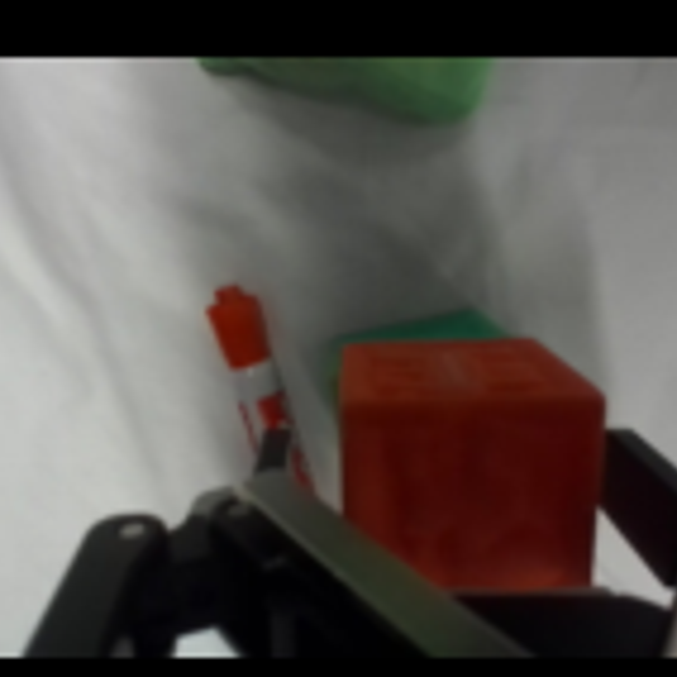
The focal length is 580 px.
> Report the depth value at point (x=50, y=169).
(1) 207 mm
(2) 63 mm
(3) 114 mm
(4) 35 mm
(1)
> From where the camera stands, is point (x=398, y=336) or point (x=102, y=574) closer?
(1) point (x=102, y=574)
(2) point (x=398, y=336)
(1)
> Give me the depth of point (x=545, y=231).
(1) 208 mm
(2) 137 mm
(1)
